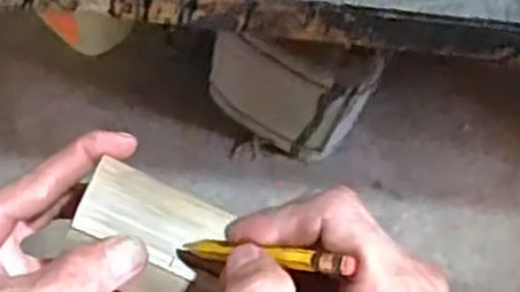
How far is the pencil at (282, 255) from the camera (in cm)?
33.3
